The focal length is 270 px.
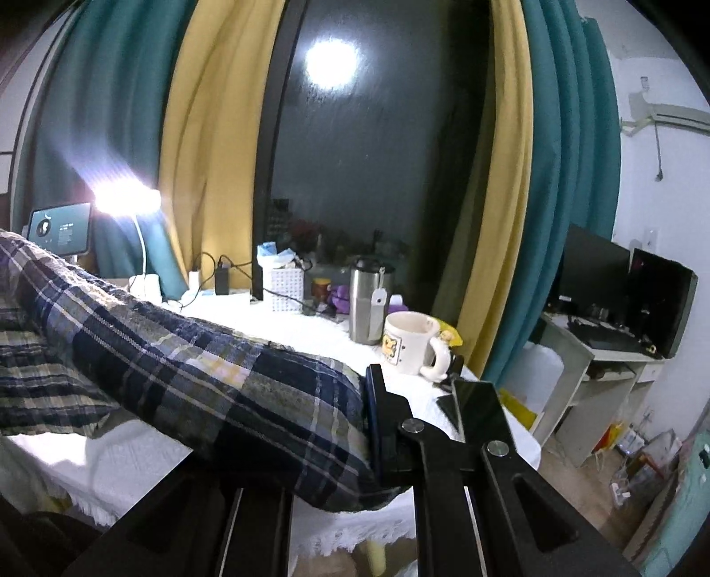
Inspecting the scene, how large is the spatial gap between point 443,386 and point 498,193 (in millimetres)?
520

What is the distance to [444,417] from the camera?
347 mm

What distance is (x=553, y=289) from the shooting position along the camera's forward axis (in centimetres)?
85.5

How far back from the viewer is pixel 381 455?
69mm

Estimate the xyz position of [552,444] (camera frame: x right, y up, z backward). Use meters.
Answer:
(0.833, -0.584, -0.796)

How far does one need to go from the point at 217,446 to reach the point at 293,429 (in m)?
0.022

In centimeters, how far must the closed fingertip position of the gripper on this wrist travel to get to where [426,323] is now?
39.1

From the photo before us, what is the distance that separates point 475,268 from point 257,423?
0.742 meters

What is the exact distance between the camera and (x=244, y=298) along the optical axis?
2.210 feet

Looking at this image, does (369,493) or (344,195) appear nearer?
(369,493)

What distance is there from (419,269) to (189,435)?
82.2 centimetres

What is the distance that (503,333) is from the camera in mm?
762

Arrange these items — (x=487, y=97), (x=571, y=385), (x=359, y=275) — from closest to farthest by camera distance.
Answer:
1. (x=359, y=275)
2. (x=487, y=97)
3. (x=571, y=385)

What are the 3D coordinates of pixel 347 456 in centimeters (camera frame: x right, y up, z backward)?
(-0.1, -4.2, -6.8)

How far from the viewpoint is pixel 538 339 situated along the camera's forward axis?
35.77 inches

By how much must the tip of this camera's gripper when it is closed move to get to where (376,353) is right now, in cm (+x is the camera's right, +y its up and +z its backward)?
(4.6, -5.7, -38.5)

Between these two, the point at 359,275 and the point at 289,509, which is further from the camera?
the point at 359,275

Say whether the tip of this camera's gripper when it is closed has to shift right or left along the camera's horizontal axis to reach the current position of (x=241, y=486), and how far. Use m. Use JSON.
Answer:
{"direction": "left", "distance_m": 0.031}

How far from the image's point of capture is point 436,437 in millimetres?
74

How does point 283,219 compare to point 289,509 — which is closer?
point 289,509

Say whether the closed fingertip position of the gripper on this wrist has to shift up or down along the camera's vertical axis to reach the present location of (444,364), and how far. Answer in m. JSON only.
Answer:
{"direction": "down", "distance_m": 0.056}

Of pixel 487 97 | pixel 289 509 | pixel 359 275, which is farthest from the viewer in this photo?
pixel 487 97

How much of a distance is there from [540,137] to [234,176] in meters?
0.853

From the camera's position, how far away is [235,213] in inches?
23.97

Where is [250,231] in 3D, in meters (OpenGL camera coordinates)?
(-0.257, 0.182, -0.641)

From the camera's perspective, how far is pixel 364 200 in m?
0.727

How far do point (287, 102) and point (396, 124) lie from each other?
318mm
